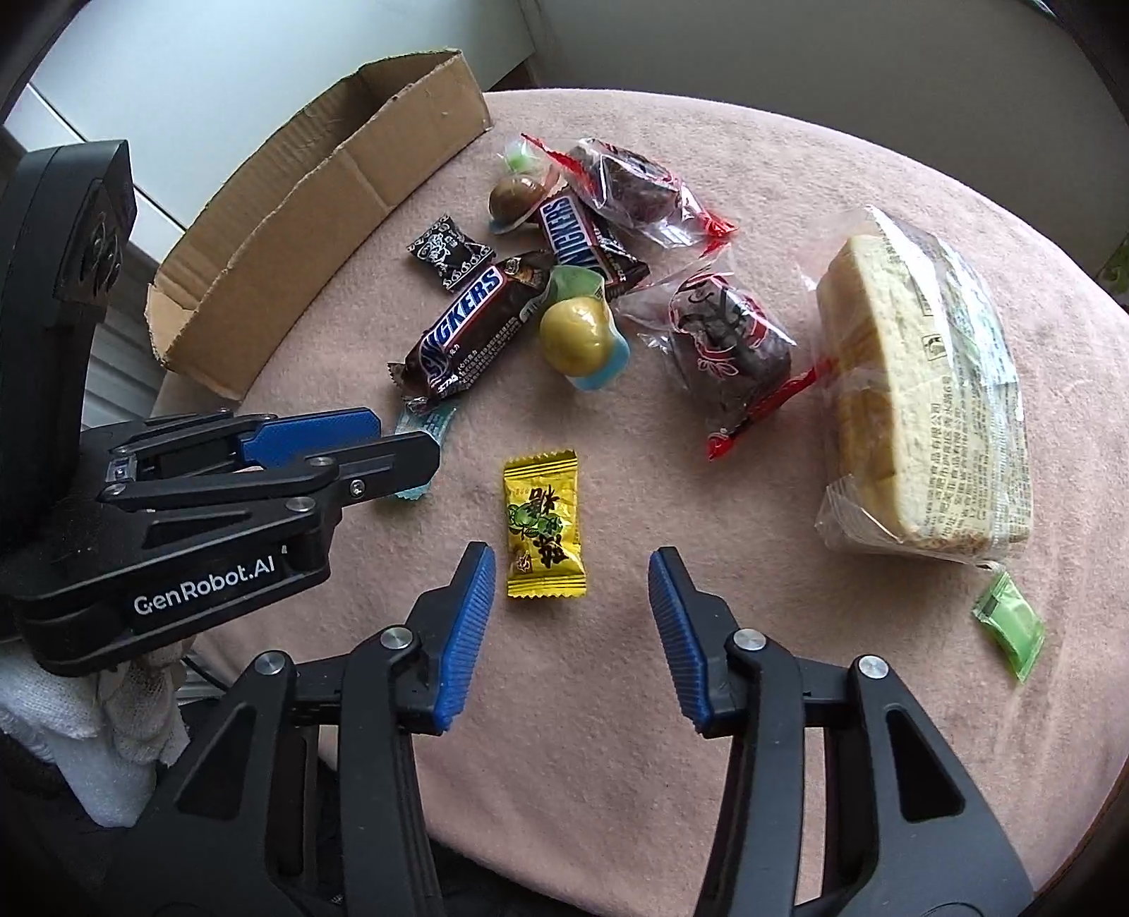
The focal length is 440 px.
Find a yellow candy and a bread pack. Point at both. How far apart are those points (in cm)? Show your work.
Yellow candy: pixel (542, 535), depth ≈ 13.4 cm
Bread pack: pixel (925, 396), depth ≈ 8.9 cm
Difference across the image ≈ 11.4 cm
Depth difference = 13.4 - 8.9 = 4.5 cm
Distance = sqrt(difference across the image^2 + depth difference^2) = sqrt(11.4^2 + 4.5^2) = 12.3 cm
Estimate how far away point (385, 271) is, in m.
0.19
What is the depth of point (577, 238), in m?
0.14
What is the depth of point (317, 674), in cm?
6.4
